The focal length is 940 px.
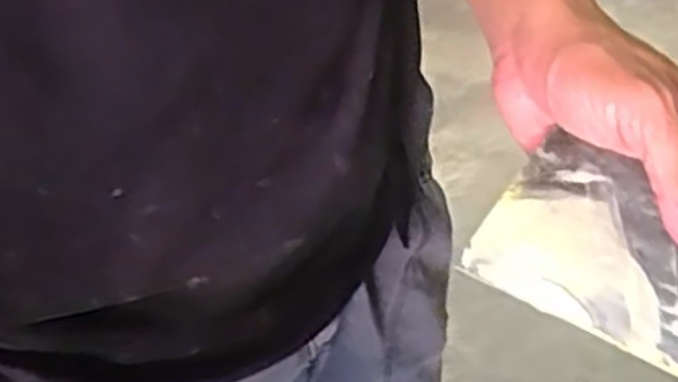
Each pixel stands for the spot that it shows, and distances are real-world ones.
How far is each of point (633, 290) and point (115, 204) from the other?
21.0cm

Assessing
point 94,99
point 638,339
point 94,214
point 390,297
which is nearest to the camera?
point 94,99

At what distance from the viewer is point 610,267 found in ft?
1.280

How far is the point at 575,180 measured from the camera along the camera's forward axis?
40.9 centimetres

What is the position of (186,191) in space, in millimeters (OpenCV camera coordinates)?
(-59, 0, 371)

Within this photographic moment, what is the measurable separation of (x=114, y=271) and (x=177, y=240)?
28 mm

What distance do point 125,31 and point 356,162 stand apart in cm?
20.0

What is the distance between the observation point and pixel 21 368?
490 mm

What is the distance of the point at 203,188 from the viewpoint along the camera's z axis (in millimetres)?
378

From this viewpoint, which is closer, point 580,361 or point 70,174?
point 70,174

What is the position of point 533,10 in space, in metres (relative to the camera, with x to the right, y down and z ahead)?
(0.086, -0.080, 0.411)

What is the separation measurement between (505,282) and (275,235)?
109 millimetres

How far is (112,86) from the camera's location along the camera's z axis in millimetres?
301

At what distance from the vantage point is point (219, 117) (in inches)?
13.73

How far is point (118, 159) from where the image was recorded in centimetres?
32.9

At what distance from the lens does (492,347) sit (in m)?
1.477

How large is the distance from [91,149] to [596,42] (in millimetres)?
209

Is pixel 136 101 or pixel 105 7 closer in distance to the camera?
pixel 105 7

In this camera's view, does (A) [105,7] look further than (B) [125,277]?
No

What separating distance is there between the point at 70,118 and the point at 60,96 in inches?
0.46

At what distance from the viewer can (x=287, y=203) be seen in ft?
1.405

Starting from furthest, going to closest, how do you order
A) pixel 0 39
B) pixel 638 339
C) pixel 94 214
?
pixel 638 339
pixel 94 214
pixel 0 39

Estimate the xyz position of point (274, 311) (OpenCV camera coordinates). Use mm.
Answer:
(-34, 64, 503)
